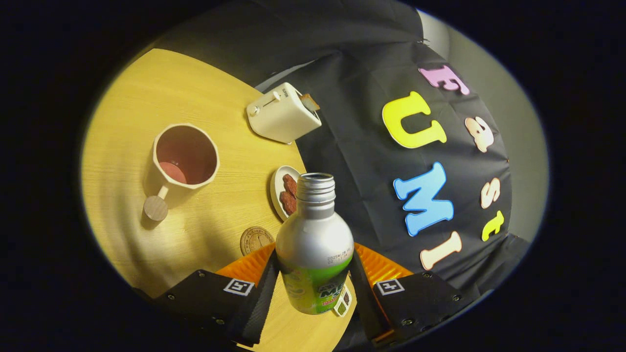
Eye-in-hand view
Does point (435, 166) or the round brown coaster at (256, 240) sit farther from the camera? Point (435, 166)
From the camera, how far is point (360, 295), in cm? Around 7.8 cm
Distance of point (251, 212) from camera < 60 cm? Yes
